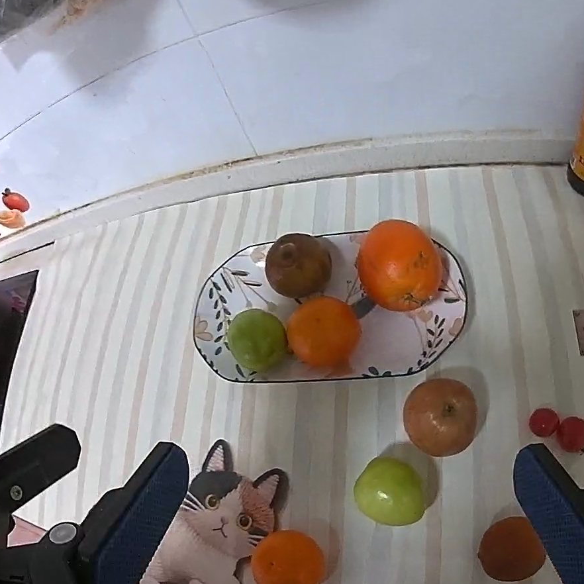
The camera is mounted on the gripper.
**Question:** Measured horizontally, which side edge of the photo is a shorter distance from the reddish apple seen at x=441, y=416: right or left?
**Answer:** right

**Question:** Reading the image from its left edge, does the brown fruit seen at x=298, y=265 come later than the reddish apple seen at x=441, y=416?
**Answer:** no

